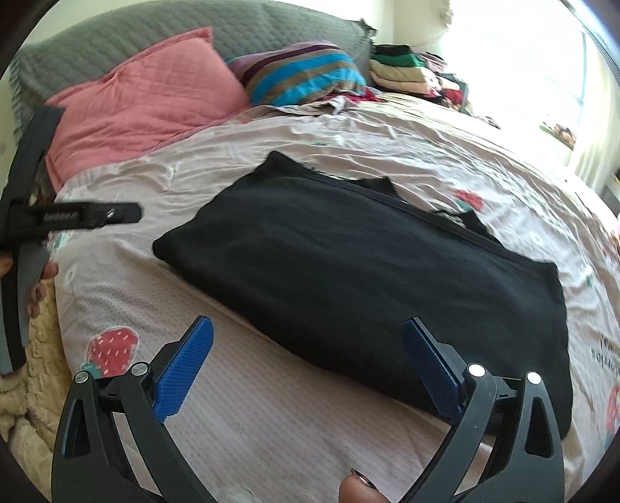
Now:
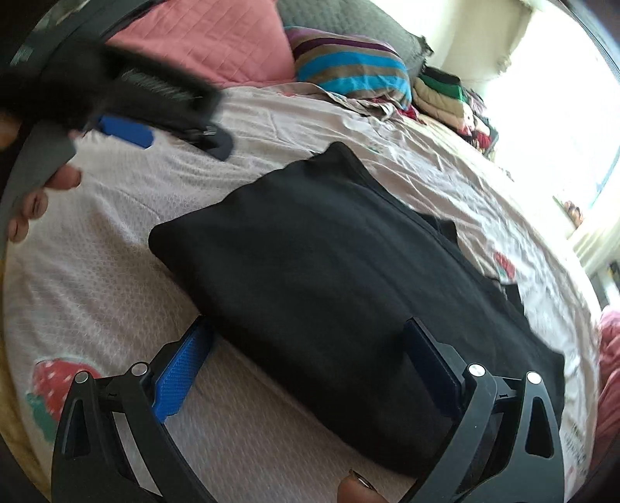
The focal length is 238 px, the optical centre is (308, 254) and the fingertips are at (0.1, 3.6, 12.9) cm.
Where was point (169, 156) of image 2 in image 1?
[159, 202]
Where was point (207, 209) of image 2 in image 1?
[184, 226]
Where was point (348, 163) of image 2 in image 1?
[281, 164]
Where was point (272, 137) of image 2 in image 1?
[232, 164]
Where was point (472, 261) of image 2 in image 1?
[420, 205]
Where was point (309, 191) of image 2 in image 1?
[252, 195]
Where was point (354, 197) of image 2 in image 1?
[290, 188]
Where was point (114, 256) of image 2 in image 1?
[135, 269]
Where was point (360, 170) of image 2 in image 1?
[292, 166]
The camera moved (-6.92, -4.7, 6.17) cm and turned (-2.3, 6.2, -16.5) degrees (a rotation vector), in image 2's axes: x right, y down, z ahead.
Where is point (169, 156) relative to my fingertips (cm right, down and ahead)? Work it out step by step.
Same point in image 1: (159, 202)
Lens distortion: too large to triangulate
Depth by eye ≈ 20.2 cm
Right of the camera ≈ -14.5 cm
Down from the camera ≈ -10.2 cm
Offset = (right, down, depth) - fingertips = (-14.5, -10.2, 20.2) - (0.1, 3.6, 12.9) = (-14.6, -13.8, 7.3) cm
Between the fingers? no
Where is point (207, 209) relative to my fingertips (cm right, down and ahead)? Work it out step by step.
Same point in image 1: (184, 226)
Lens distortion: too large to triangulate
Depth by eye ≈ 13.5 cm
Right of the camera ≈ -6.2 cm
Down from the camera ≈ -2.7 cm
Offset = (right, down, depth) - fingertips = (-6.2, -2.7, 13.5) - (0.1, 3.6, 12.9) = (-6.3, -6.3, 0.6) cm
Between the fingers? no
